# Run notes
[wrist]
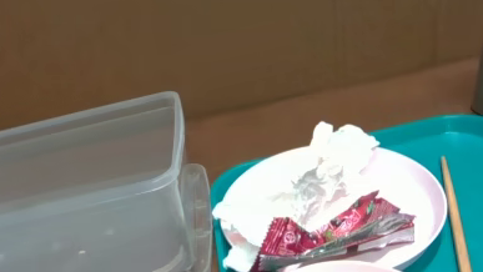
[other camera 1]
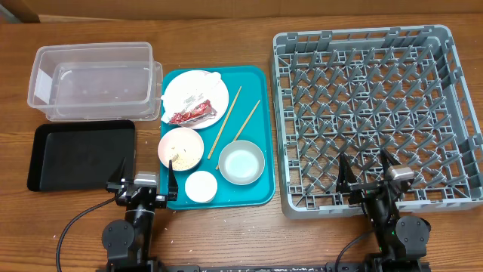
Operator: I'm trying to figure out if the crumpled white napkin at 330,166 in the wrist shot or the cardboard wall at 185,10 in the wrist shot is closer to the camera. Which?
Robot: crumpled white napkin
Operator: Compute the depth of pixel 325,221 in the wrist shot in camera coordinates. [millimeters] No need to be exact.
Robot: 342
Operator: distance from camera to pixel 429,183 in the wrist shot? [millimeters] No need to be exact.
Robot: 355
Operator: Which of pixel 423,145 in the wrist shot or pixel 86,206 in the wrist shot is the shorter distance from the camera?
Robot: pixel 86,206 in the wrist shot
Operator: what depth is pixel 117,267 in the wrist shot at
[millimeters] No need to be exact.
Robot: 307
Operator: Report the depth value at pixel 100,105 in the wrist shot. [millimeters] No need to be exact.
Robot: 610
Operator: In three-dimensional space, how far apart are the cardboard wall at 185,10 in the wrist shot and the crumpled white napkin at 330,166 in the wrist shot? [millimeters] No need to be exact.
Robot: 320
